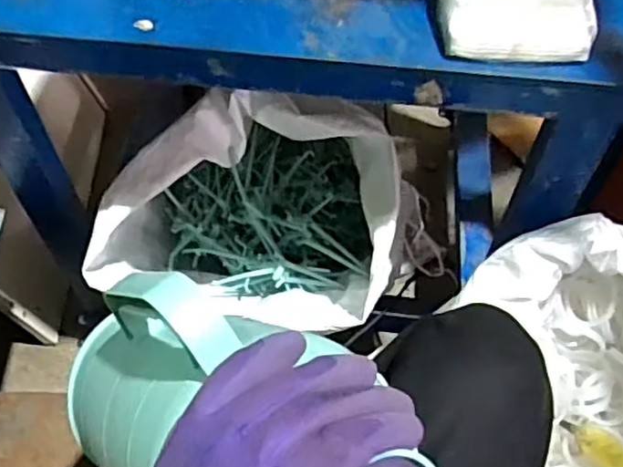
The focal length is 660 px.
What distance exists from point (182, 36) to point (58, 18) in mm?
110

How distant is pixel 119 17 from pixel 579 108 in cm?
40.7

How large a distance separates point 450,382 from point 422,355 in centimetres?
3.0

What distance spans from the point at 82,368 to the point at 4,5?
324 millimetres

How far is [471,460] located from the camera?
42.8 centimetres

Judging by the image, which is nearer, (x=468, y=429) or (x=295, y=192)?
(x=468, y=429)

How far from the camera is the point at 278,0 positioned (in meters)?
0.600

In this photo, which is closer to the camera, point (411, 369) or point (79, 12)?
point (411, 369)

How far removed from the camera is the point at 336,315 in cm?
80.6

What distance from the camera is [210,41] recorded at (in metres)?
0.571

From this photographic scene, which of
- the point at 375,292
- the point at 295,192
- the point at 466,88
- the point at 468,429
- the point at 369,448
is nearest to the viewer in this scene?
the point at 369,448

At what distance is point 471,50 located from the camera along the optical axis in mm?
558

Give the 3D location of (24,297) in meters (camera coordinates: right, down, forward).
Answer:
(-0.478, 0.111, 1.096)

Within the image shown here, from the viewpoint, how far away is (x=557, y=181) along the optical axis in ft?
2.165

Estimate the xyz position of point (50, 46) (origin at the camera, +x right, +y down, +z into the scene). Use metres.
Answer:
(-0.225, -0.159, 0.585)

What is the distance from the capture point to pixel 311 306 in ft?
2.804

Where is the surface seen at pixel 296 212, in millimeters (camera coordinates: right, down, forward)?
(-21, -29, 987)

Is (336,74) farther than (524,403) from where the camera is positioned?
Yes

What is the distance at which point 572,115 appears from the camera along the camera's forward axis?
0.592 metres

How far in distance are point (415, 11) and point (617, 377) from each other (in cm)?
45.9

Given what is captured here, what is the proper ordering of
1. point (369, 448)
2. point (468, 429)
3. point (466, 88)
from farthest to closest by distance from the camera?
point (466, 88)
point (468, 429)
point (369, 448)

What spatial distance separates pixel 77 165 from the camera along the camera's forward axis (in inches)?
53.76

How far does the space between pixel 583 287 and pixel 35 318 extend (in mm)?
841
